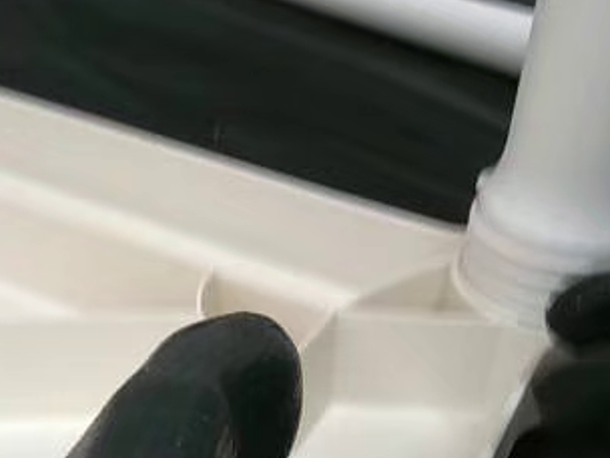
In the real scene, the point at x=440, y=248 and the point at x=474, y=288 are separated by two centimetres, point to point.
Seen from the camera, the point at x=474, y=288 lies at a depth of twenty-three centimetres.
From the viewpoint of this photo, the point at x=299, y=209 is twenty-six centimetres away.
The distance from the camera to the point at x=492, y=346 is twenty-two centimetres.
